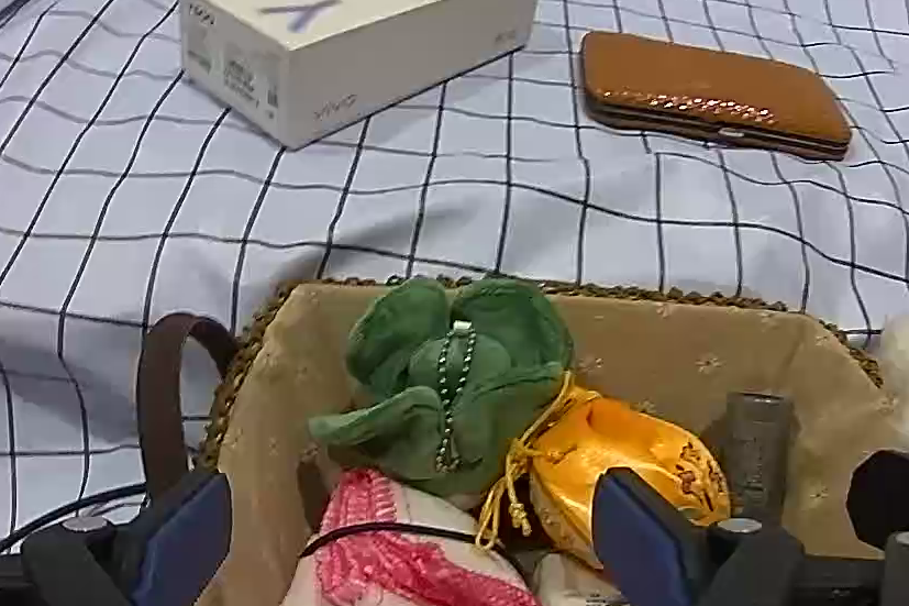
If the woven basket located at (x=675, y=352) were pushed sideways toward the image's middle, would it go right or left?
Left

Turning the image 90 degrees counterclockwise, in which half would the white box located at (x=309, y=40) land, top or bottom?
Bottom

After mirroring the image top-to-bottom, is the white box located at (x=309, y=40) on the left or right side?
Left

